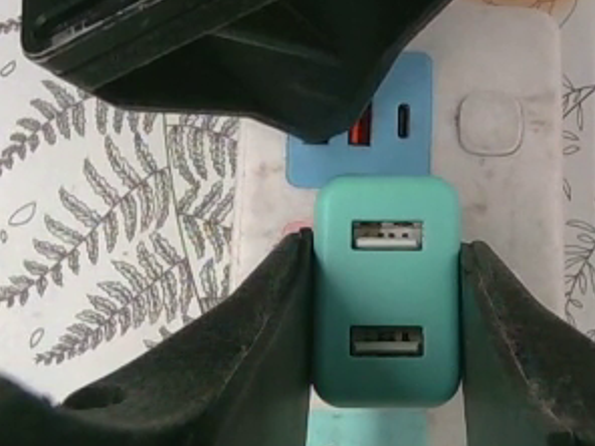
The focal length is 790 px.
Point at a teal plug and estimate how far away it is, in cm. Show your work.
Location: (384, 330)
Edge pixels: (386, 177), (386, 406)
Size in the image = 406 − 177 = 229 px
Actual size ≈ 3.9 cm
Distance from the camera = focal length × actual size / size in the image = 790 × 3.9 / 229 = 13.5 cm
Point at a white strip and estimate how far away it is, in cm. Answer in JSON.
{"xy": [523, 177], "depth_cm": 18.9}
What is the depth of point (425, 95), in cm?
19.0
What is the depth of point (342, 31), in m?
0.14
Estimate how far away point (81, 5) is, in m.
0.11
